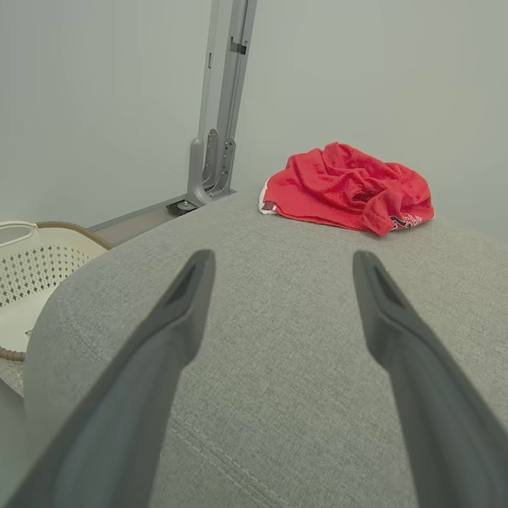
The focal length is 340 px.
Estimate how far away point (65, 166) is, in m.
0.656
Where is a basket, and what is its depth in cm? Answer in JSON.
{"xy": [8, 274], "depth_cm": 61.0}
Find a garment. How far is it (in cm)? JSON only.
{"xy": [347, 187], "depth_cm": 44.9}
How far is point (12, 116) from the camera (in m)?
0.538
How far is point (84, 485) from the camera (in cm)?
5.1
